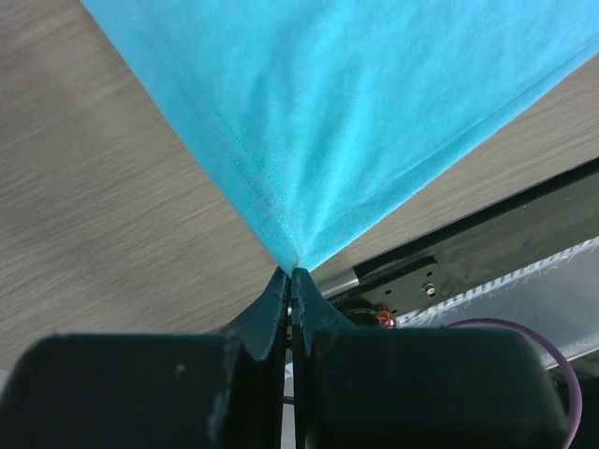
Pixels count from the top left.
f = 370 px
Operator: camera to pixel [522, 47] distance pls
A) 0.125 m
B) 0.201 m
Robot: B
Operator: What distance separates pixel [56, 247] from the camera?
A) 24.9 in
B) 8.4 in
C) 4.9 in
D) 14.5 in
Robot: B
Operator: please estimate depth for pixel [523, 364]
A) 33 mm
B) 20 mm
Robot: A
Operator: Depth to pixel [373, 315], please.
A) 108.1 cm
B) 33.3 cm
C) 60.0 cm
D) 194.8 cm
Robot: B
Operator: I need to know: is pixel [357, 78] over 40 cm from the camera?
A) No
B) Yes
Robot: A
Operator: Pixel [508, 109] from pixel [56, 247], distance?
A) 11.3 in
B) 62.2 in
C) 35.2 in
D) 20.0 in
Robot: A
